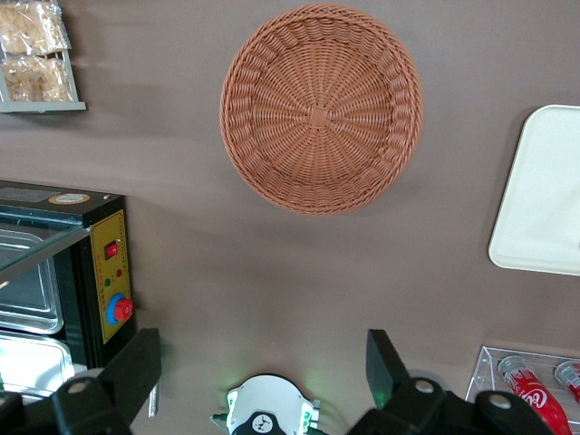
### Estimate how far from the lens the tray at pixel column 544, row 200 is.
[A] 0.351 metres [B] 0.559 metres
B

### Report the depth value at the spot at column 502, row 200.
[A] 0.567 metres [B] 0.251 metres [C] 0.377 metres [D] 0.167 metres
A

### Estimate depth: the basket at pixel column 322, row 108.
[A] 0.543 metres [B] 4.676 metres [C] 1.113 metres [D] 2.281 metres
A

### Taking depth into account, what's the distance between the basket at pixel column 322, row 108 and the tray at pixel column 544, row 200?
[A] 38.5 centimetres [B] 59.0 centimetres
A

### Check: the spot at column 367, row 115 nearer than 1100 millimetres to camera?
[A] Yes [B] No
A

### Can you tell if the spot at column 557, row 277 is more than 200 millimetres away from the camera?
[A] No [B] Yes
B

